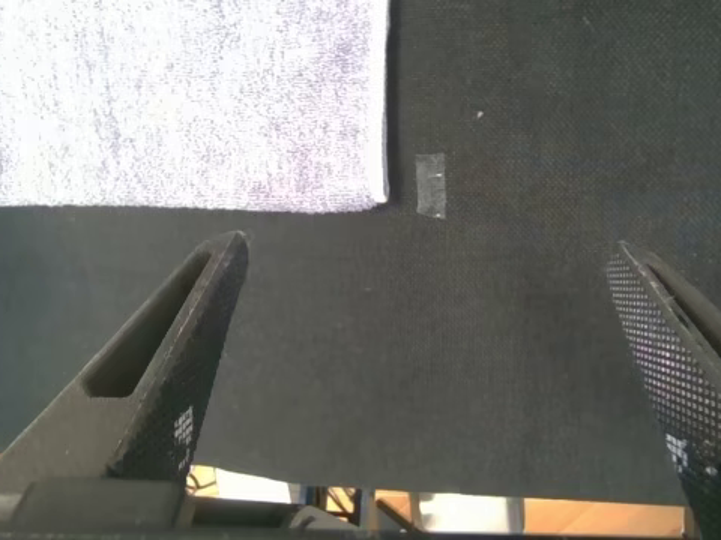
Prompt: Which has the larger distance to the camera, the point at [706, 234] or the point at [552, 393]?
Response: The point at [552, 393].

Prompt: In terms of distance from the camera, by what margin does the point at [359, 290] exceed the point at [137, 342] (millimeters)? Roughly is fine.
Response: ~168 millimeters.

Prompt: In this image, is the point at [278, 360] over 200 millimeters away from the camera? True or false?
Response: True.

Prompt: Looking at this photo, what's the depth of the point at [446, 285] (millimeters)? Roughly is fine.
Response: ~244 millimeters.

